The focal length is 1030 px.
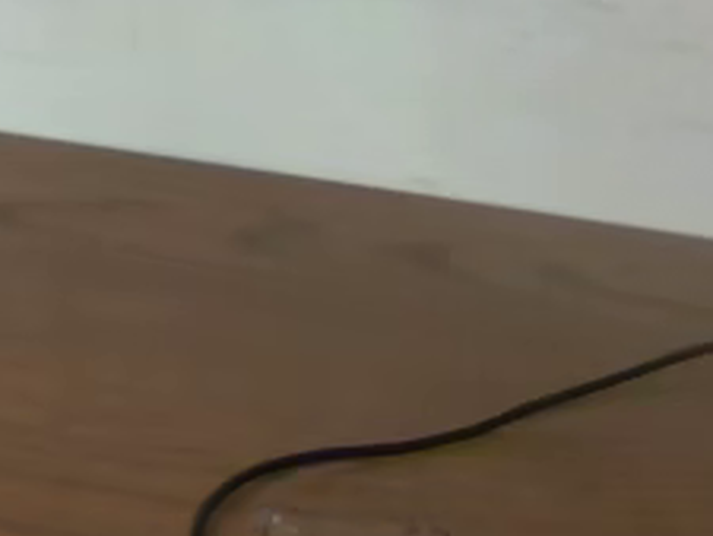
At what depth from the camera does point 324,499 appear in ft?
1.23

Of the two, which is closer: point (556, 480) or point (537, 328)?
point (556, 480)

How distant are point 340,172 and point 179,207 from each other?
0.373 feet

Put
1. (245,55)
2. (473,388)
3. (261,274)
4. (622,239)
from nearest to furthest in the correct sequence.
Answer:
(473,388) < (261,274) < (245,55) < (622,239)

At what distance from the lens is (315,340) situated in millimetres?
467

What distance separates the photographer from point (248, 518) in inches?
14.01

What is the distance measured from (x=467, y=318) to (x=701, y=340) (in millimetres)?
119

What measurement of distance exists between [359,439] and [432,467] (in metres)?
0.03

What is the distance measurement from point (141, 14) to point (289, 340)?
22.9 cm

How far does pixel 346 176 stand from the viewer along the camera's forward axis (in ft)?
2.06

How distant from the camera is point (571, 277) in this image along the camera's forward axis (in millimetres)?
574

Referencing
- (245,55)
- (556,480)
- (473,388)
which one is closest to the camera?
(556,480)

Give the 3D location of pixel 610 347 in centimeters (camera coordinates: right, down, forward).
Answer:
(11.8, 3.8, 51.5)

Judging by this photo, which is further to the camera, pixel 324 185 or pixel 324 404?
pixel 324 185

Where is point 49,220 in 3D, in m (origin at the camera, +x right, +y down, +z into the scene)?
(-0.159, -0.025, 0.516)

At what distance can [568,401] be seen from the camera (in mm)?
464

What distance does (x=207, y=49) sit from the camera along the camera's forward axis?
1.928ft

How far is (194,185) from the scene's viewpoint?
58.8 centimetres

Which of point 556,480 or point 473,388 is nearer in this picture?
point 556,480

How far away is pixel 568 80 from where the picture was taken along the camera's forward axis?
0.61 meters

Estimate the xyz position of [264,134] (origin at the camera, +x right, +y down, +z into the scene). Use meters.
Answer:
(-0.056, -0.079, 0.614)

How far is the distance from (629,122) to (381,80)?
0.14 m

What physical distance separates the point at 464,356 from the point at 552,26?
21.3cm
